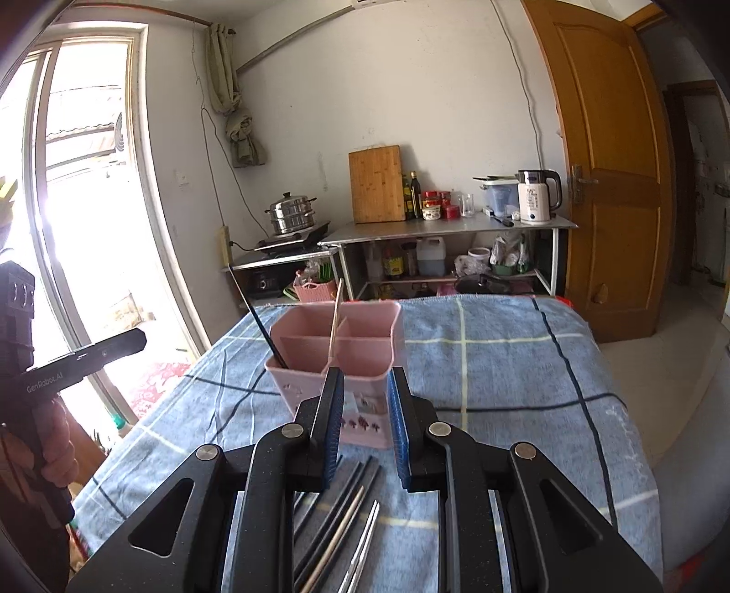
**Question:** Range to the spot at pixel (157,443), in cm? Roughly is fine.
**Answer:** 33 cm, roughly.

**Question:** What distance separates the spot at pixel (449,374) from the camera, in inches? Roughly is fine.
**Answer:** It's roughly 15 in from the lens.

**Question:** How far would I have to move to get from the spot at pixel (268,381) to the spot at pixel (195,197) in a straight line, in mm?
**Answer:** 1336 mm or so.

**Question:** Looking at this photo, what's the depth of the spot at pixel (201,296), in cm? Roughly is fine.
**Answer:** It's roughly 136 cm from the lens.

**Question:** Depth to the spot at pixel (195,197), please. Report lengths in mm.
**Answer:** 1264 mm, roughly.

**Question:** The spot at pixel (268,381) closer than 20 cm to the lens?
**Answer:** No.

